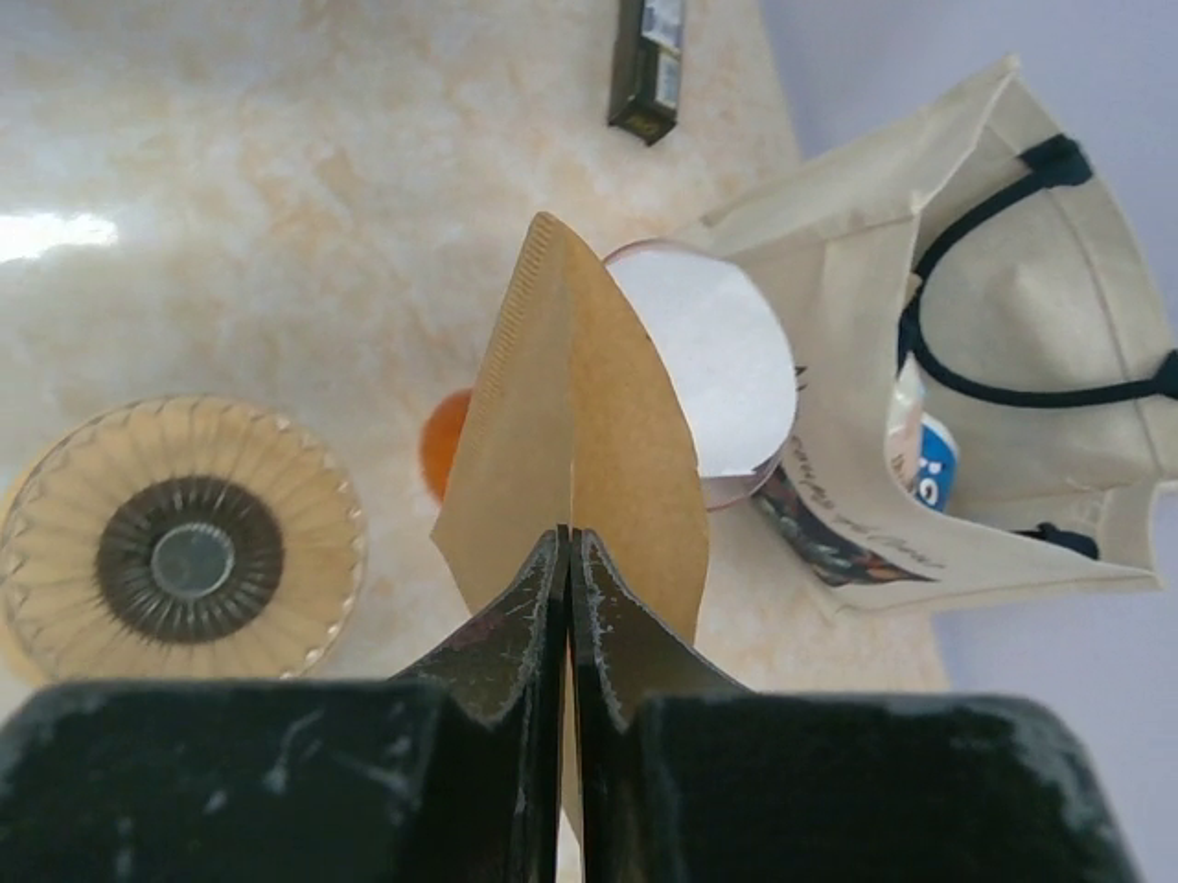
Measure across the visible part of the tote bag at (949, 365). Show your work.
Physical size ≈ 30.4 cm
Edge pixels: (881, 132), (1017, 598)
Size in the image = sqrt((1017 - 881)^2 + (598 - 132)^2) = 485 px
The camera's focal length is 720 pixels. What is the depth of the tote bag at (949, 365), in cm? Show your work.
Depth = focal length * physical size / size in the image = 720 * 30.4 / 485 = 45.1 cm
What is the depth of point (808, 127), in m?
0.702
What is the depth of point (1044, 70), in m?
0.530
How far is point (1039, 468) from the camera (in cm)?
53.3
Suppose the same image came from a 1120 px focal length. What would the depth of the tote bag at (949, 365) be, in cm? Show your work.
Depth = focal length * physical size / size in the image = 1120 * 30.4 / 485 = 70.2 cm
